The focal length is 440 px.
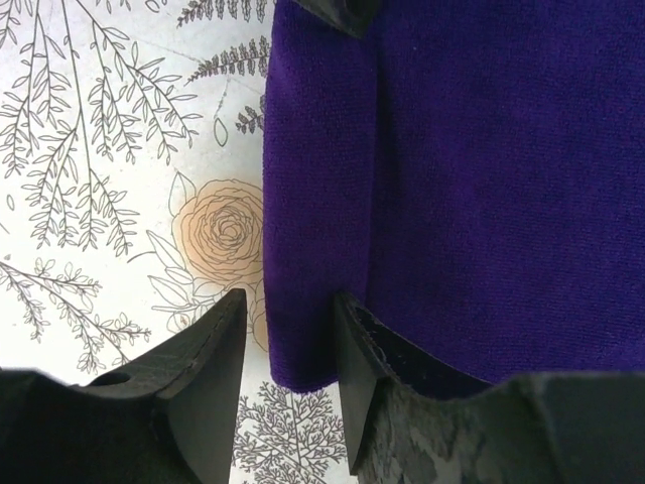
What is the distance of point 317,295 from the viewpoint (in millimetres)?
140

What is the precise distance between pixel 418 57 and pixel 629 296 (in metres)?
0.10

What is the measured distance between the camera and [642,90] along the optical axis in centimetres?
13.6

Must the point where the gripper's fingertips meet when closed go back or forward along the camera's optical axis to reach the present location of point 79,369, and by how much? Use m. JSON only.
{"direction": "forward", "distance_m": 0.020}

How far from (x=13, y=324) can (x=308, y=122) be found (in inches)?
5.60

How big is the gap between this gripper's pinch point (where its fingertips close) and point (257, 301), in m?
0.02

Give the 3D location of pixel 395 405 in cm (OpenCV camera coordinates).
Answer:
(1.0, 2.3, 6.2)

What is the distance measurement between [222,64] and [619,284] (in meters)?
0.15

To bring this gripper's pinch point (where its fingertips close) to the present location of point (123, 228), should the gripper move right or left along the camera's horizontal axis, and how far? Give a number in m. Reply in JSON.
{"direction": "left", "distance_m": 0.062}

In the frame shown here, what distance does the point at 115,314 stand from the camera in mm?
164

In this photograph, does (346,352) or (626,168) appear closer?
(346,352)

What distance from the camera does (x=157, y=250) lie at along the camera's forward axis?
0.16 meters

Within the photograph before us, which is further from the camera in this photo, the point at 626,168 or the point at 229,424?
the point at 626,168

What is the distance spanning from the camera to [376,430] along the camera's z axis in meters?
0.07

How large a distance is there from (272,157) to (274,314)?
50 millimetres

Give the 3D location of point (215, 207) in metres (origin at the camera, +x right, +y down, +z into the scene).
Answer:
(-0.039, -0.012, 0.156)

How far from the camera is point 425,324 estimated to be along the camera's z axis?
157mm

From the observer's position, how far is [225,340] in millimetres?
101

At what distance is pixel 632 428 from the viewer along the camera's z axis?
33 mm

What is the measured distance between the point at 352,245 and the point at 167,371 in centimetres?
7.6

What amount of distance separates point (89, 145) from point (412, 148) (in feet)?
0.37

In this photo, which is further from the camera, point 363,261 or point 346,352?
point 363,261

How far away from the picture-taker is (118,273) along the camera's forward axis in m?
0.16

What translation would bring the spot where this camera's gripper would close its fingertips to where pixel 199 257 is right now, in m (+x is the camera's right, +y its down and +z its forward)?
(-0.034, -0.013, 0.011)

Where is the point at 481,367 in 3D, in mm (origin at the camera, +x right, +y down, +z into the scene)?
(56, 45, 158)
